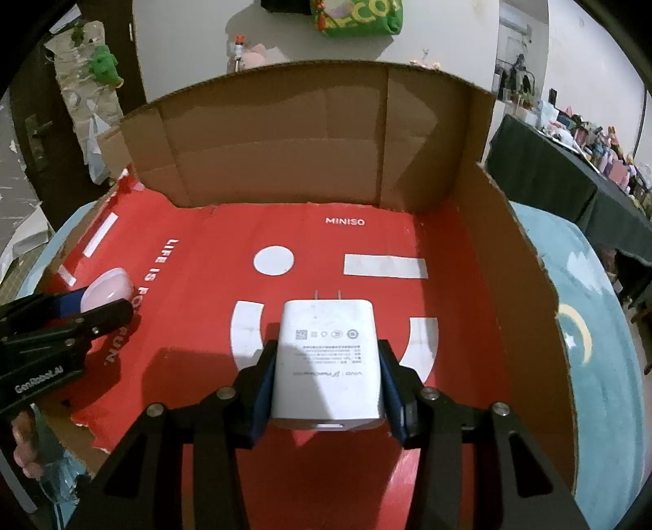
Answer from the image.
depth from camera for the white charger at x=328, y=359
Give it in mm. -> 99 mm
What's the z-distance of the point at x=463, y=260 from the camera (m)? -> 0.167 m
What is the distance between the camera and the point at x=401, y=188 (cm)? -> 21.1 cm
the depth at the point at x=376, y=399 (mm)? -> 87 mm
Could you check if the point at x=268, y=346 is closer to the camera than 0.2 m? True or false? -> true
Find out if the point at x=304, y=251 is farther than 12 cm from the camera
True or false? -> true
